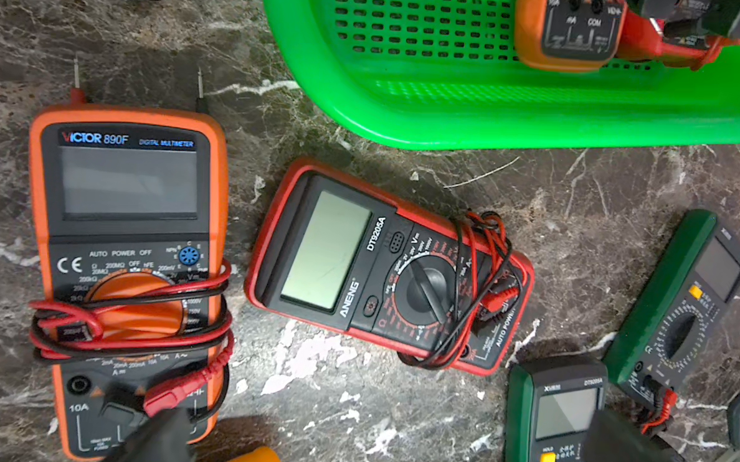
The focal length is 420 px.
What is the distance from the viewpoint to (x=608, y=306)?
0.373m

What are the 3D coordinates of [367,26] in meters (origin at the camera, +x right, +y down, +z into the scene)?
(-0.001, -0.115, 0.241)

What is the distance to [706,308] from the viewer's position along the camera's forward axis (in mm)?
375

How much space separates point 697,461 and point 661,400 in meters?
0.183

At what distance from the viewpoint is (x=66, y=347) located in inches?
7.87

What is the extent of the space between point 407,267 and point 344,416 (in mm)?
122

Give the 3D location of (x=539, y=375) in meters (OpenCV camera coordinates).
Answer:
(0.134, 0.106, 0.335)

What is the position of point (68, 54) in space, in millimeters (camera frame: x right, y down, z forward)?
(-152, -85, 212)

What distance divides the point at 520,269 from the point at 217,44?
22.7 cm

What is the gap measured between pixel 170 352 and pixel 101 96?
0.423 ft

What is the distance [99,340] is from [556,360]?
1.063 ft

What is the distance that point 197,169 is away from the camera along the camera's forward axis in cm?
20.5

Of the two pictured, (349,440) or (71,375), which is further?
(349,440)

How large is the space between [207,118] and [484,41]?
180 millimetres

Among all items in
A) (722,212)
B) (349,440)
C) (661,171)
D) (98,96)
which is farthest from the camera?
(722,212)

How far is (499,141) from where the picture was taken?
19.0 cm

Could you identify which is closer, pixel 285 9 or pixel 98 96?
pixel 285 9

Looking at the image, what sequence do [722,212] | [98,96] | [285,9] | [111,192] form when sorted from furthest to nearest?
1. [722,212]
2. [98,96]
3. [111,192]
4. [285,9]

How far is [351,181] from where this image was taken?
0.244m

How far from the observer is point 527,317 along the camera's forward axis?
13.64 inches

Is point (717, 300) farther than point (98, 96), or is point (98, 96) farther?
point (717, 300)

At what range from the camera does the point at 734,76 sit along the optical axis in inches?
11.07

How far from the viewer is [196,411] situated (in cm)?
23.8
